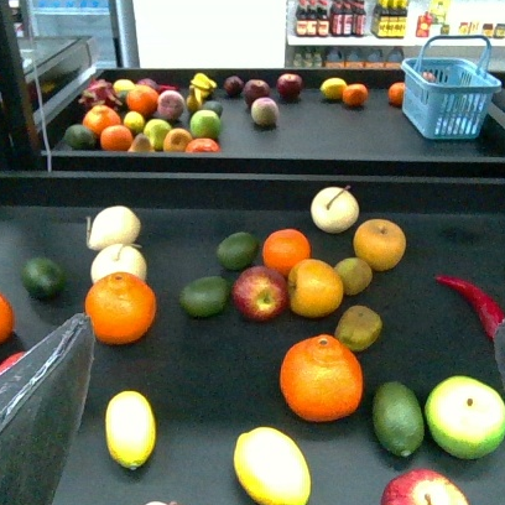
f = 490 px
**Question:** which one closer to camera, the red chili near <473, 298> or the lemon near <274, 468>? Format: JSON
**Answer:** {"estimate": "lemon"}

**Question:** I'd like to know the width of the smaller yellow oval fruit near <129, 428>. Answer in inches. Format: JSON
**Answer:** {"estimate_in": 2.2}

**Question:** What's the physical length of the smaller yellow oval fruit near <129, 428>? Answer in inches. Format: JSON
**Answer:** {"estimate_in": 3.3}

